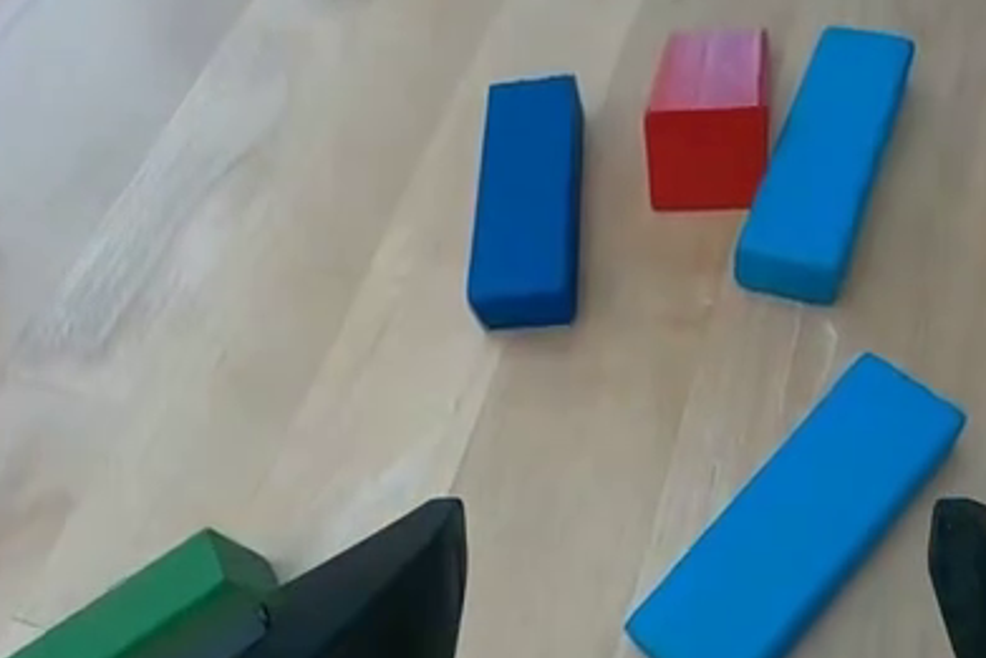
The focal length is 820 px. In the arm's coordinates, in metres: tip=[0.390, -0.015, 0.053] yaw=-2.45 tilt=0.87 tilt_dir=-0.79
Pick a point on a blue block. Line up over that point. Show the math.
Blue block: pixel (752, 583)
Spot straight below the gripper: (701, 635)
Gap right in the image ~ 0.010 m
Gap up in the image ~ 0.009 m
Image right, in the arm's axes = (cos(yaw), sin(yaw)) = (cos(-2.45), sin(-2.45)) = (-0.770, -0.638)
Image up, in the arm's axes = (-sin(yaw), cos(yaw)) = (0.638, -0.770)
Move = gap right * image right + gap up * image up = 0.010 * (-0.770, -0.638) + 0.009 * (0.638, -0.770) = (-0.002, -0.013) m
New position = tip + move = (0.390, -0.015) + (-0.002, -0.013) = (0.388, -0.028) m
Length of the move = sqrt((-0.002)**2 + (-0.013)**2) = 0.013 m
Lined up to begin with (within 0.02 m)? 0.013 < 0.02, so yes
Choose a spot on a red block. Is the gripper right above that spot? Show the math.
Red block: pixel (707, 94)
Spot straight below the gripper: (701, 635)
Gap right in the image ~ 0.009 m
Gap up in the image ~ 0.124 m
Image right, in the arm's axes = (cos(yaw), sin(yaw)) = (cos(-2.45), sin(-2.45)) = (-0.770, -0.638)
Image up, in the arm's axes = (-sin(yaw), cos(yaw)) = (0.638, -0.770)
Move = gap right * image right + gap up * image up = 0.009 * (-0.770, -0.638) + 0.124 * (0.638, -0.770) = (0.072, -0.101) m
New position = tip + move = (0.390, -0.015) + (0.072, -0.101) = (0.462, -0.116) m
Length of the move = sqrt(0.072**2 + (-0.101)**2) = 0.124 m
Lined up (within 0.02 m)? 0.124 >= 0.02, so no
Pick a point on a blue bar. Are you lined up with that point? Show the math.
Blue bar: pixel (528, 192)
Spot straight below the gripper: (701, 635)
Gap right in the image ~ -0.037 m
Gap up in the image ~ 0.109 m
Image right, in the arm's axes = (cos(yaw), sin(yaw)) = (cos(-2.45), sin(-2.45)) = (-0.770, -0.638)
Image up, in the arm's axes = (-sin(yaw), cos(yaw)) = (0.638, -0.770)
Move = gap right * image right + gap up * image up = -0.037 * (-0.770, -0.638) + 0.109 * (0.638, -0.770) = (0.098, -0.060) m
New position = tip + move = (0.390, -0.015) + (0.098, -0.060) = (0.488, -0.075) m
Length of the move = sqrt(0.098**2 + (-0.060)**2) = 0.115 m
Lined up (within 0.02 m)? 0.115 >= 0.02, so no
